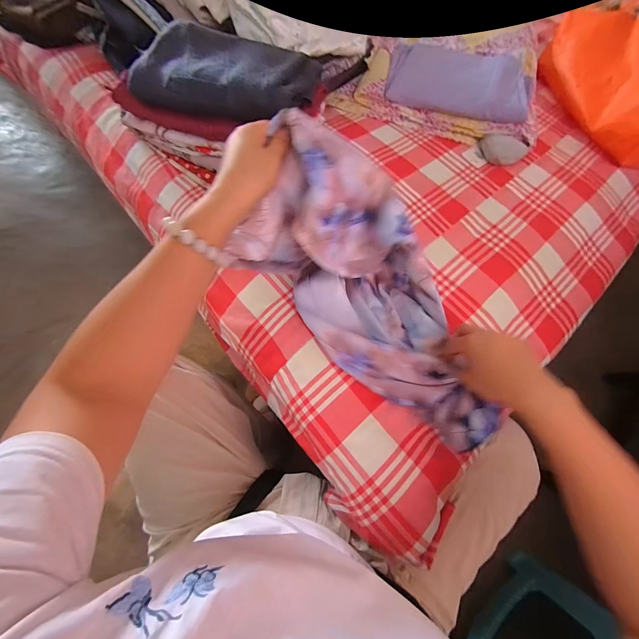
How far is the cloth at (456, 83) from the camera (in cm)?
65.8
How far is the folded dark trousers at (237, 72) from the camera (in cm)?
49.2
